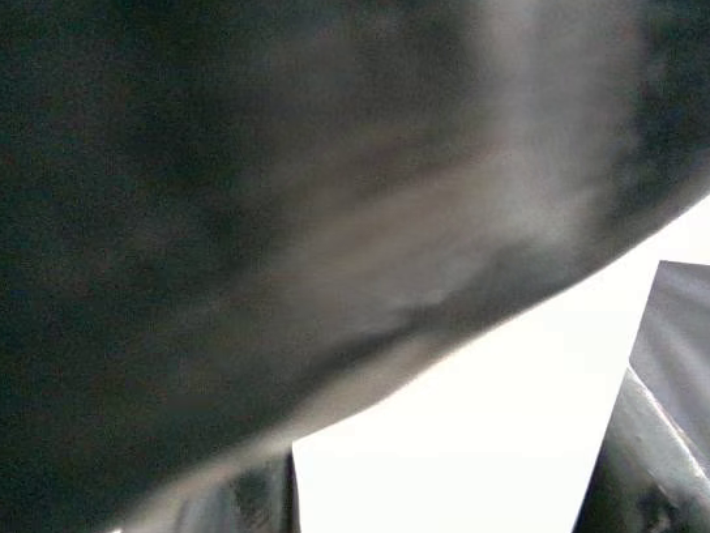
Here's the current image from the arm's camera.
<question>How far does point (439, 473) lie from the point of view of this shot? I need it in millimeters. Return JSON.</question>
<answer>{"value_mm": 56}</answer>
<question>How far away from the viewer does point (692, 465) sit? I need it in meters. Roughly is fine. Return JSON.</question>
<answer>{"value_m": 0.06}</answer>
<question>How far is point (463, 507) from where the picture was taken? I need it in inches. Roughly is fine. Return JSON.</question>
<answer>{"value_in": 2}</answer>
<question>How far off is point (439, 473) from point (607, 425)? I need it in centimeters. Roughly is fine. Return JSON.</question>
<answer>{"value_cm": 2}</answer>
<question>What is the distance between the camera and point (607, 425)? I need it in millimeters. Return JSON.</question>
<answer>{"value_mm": 61}</answer>
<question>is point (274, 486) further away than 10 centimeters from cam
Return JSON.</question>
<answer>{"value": false}</answer>
